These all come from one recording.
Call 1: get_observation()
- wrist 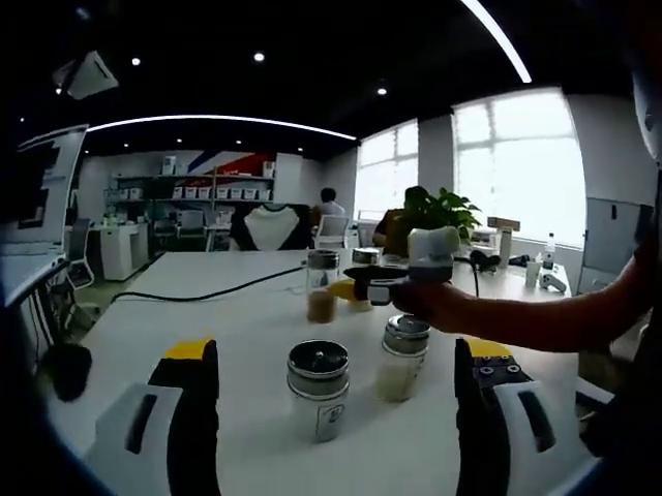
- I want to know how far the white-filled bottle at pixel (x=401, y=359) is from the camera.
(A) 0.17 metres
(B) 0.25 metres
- A
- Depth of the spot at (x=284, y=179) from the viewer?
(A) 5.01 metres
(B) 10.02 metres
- A
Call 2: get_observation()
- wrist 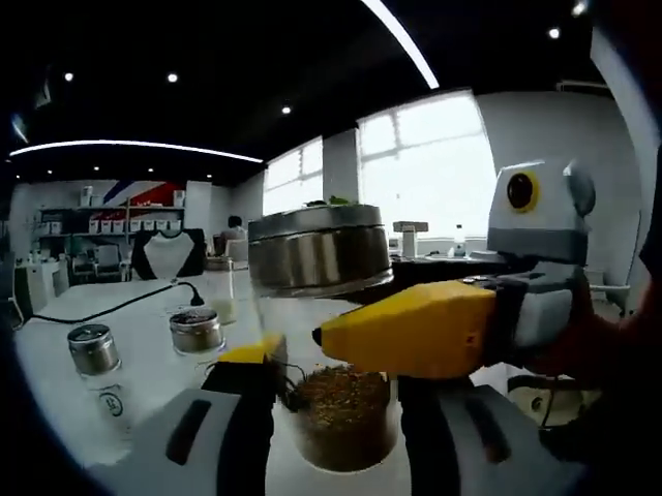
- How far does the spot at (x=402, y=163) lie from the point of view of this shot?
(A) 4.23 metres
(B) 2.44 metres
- B
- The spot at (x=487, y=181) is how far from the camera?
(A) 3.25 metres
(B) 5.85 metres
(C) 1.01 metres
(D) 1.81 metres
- D
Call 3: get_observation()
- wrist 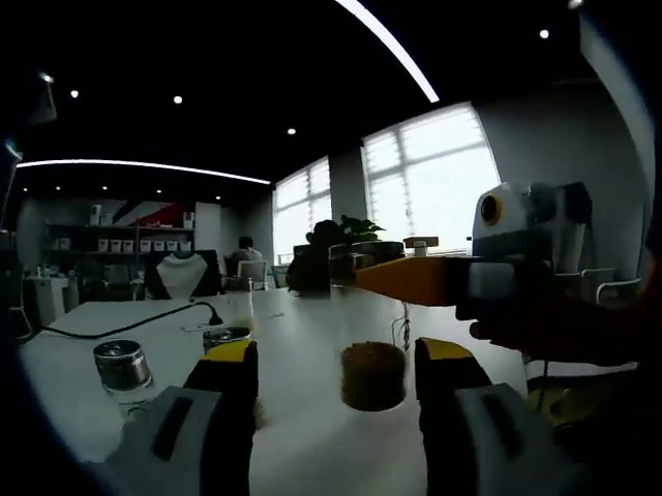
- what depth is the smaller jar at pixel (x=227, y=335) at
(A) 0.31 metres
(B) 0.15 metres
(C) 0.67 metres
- B
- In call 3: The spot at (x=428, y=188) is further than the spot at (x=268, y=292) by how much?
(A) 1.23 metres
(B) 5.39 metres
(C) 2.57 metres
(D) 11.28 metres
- A
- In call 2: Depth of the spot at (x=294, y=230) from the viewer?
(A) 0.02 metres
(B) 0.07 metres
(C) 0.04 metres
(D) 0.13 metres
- B
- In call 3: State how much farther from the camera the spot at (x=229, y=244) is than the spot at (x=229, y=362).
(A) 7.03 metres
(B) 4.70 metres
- B
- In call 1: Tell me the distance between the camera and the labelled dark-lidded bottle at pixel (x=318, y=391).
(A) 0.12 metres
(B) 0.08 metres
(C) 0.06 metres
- A
